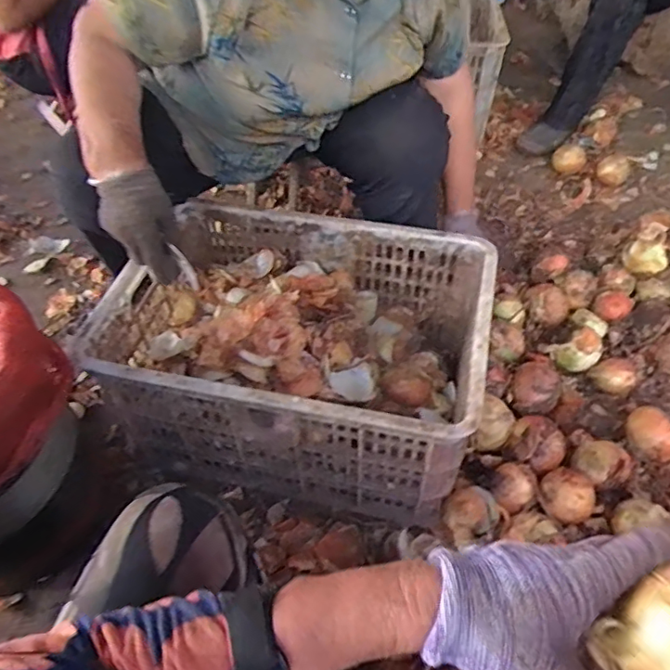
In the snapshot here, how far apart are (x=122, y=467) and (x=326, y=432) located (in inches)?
15.27

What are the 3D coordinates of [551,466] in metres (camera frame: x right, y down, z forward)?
(0.333, 0.202, 0.851)

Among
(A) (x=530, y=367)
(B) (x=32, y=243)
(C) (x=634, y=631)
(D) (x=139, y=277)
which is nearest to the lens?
(C) (x=634, y=631)

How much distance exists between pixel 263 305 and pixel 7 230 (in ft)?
2.660

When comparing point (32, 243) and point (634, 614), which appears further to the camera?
point (32, 243)

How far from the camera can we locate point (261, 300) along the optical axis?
2.692 feet

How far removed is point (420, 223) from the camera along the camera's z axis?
92.0cm

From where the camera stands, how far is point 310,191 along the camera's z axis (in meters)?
1.304

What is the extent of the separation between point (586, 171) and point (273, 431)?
3.438 feet

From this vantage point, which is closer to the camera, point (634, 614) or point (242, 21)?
point (634, 614)

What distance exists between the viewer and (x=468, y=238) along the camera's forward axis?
2.752 feet

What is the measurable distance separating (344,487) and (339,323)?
24.8 centimetres

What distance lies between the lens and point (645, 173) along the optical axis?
1.351 metres

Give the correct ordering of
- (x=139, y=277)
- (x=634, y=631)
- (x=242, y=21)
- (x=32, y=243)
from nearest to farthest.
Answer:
(x=634, y=631)
(x=242, y=21)
(x=139, y=277)
(x=32, y=243)

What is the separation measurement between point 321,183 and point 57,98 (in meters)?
0.684

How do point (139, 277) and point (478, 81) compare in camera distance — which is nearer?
point (139, 277)

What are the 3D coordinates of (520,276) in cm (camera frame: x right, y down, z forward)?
(37.4, -11.9, 112.0)

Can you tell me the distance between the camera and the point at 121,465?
89.6 centimetres

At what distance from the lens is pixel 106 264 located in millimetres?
1162

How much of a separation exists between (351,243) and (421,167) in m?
0.163

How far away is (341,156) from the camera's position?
2.859ft

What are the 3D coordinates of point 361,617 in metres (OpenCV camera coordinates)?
(0.014, 0.145, 0.284)

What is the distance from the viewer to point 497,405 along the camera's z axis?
0.850 meters
